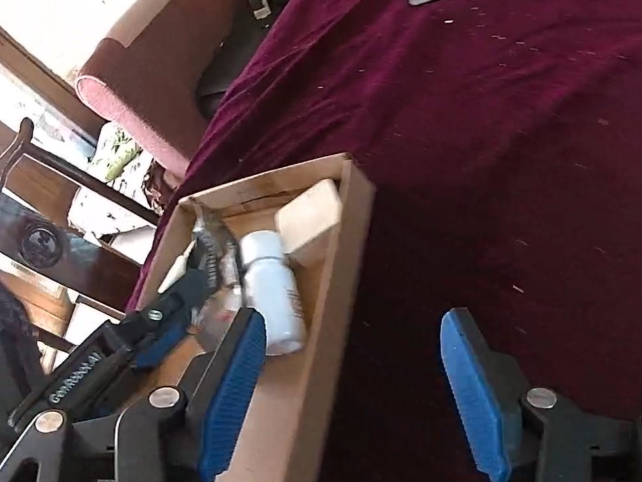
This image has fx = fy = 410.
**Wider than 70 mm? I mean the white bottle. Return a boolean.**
false

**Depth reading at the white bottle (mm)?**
255 mm

